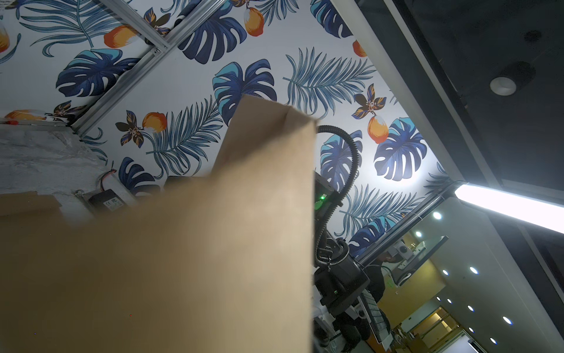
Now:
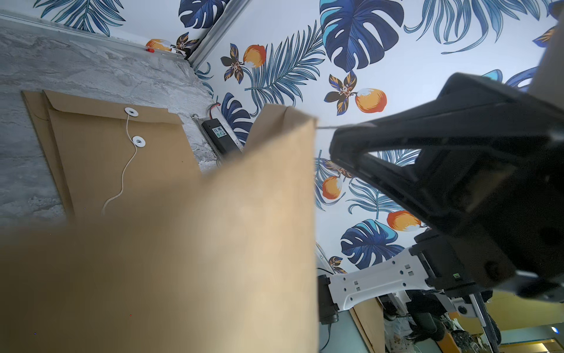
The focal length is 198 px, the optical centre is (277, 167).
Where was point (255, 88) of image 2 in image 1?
[158, 151]
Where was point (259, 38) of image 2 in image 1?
[158, 106]
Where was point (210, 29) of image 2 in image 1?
[101, 96]
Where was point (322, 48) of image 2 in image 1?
[219, 116]
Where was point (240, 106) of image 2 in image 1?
[141, 169]
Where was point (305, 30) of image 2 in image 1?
[202, 102]
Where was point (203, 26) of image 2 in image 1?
[91, 94]
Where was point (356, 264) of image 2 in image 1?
hidden
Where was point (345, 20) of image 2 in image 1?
[235, 96]
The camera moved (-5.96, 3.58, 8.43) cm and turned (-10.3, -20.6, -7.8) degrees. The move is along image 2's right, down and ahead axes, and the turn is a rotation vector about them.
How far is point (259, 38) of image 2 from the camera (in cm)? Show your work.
Same point in image 1: (158, 106)
Lens distortion: small, but non-square pixels can throw off triangulation
Depth ≈ 67.6 cm
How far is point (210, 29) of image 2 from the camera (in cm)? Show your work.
Same point in image 1: (101, 96)
Lens distortion: small, but non-square pixels can throw off triangulation
Depth ≈ 70.8 cm
